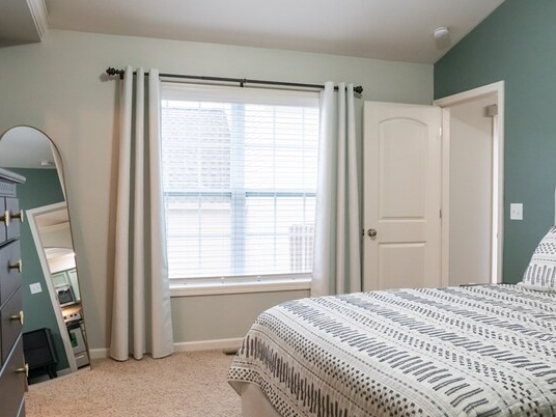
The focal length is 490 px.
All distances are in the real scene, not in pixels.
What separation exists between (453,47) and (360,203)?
1501 mm

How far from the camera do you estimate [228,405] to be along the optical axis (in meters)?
2.68

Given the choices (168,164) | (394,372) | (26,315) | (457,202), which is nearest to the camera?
(394,372)

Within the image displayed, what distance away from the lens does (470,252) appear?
439 centimetres

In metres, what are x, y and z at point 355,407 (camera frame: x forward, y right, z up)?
(1.37, 0.22, -0.56)

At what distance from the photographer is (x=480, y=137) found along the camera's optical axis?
440 cm

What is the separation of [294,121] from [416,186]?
1.16 metres

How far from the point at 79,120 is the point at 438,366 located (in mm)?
3006

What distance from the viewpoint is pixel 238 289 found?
12.3 feet

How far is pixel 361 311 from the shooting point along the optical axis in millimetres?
1980

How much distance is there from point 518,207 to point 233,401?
2312 millimetres

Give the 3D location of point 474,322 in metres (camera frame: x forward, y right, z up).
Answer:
(1.80, 0.73, -0.42)

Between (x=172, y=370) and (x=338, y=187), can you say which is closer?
(x=172, y=370)

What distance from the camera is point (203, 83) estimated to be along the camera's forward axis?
3642 millimetres

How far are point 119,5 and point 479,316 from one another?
287cm

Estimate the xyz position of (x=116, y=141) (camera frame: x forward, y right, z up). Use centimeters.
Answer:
(352, -117, 48)

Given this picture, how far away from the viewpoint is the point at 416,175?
406 cm

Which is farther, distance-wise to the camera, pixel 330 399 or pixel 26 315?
pixel 26 315

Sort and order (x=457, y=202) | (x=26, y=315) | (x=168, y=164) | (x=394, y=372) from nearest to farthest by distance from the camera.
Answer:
(x=394, y=372), (x=26, y=315), (x=168, y=164), (x=457, y=202)

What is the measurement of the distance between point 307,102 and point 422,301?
2.18 metres

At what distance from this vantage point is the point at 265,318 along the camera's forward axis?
214 cm

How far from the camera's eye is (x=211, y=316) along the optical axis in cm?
372

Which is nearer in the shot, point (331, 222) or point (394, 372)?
point (394, 372)
